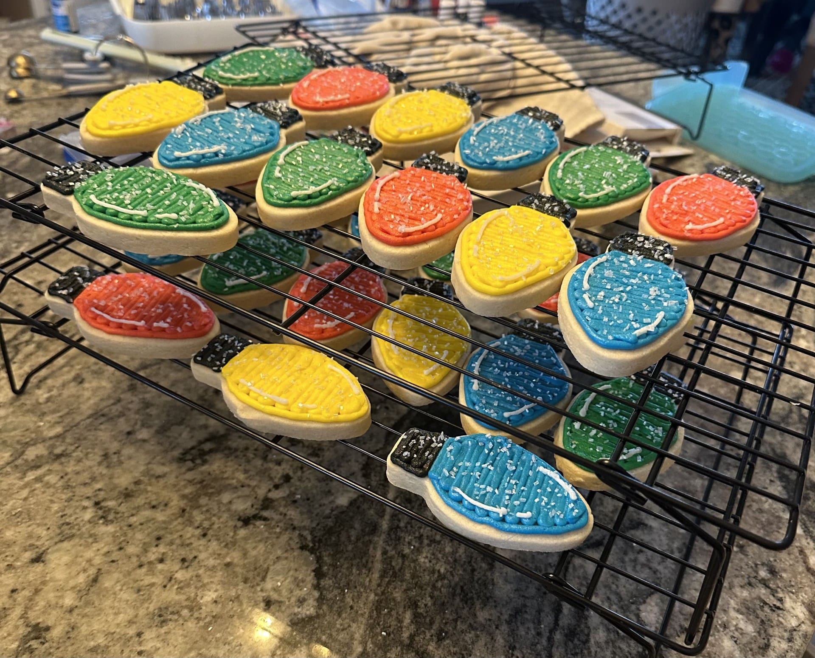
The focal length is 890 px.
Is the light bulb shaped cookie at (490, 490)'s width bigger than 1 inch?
Yes
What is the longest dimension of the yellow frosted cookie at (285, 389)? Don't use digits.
Three inches
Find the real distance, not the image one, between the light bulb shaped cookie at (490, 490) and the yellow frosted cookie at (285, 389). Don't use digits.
Four inches
